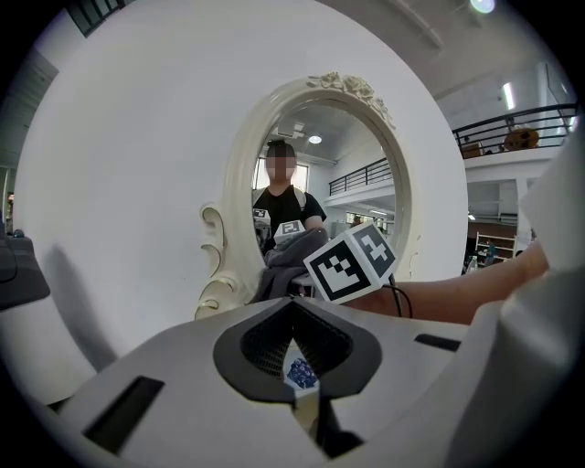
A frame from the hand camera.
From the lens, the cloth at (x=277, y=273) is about 23.2 centimeters away.
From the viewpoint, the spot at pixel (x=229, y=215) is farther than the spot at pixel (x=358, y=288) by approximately 9.0 centimeters.
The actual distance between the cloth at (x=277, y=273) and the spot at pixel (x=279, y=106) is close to 32.5 centimeters.
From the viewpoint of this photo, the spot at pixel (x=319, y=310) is 8.4 centimeters away.
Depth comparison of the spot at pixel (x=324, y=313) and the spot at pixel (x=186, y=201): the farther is the spot at pixel (x=186, y=201).
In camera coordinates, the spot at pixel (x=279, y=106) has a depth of 21.8 centimeters.
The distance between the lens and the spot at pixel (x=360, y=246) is 13.0 centimeters.
